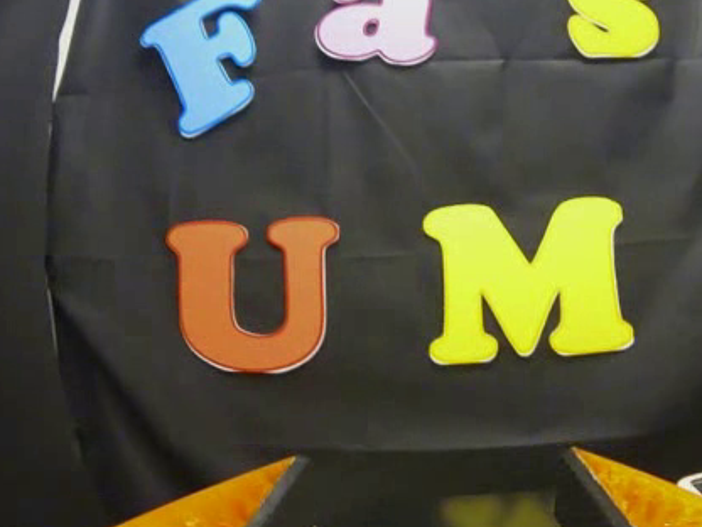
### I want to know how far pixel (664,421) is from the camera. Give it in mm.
Roughly 741 millimeters.

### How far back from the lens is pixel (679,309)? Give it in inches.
Around 29.6 inches.

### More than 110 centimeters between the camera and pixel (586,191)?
no

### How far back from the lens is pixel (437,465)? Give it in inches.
I'd estimate 31.7 inches.

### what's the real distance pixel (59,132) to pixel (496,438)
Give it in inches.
Around 40.0 inches, point to point.

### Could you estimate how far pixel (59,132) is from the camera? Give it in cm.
Roughly 93.1 centimeters.

